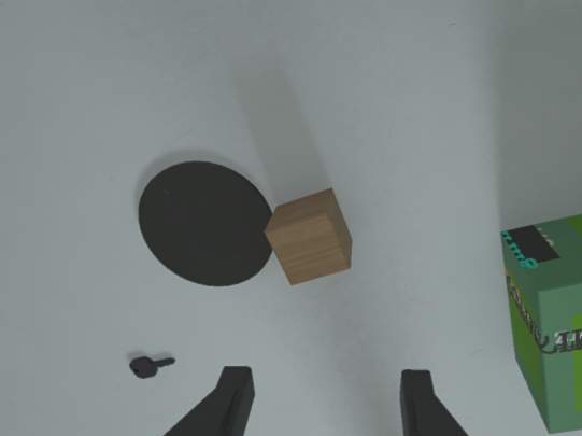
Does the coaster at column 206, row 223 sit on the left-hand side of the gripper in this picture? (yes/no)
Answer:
Yes
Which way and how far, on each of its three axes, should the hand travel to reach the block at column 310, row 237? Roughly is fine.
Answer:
Left by 16 millimeters, up by 4 millimeters and forward by 104 millimeters
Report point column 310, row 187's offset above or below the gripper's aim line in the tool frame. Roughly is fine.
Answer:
Up by 19 millimeters
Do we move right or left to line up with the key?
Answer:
Left
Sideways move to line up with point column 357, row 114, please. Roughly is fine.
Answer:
Right by 9 millimeters
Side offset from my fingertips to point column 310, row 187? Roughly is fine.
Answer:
Left by 20 millimeters
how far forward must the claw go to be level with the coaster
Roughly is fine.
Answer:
141 millimeters
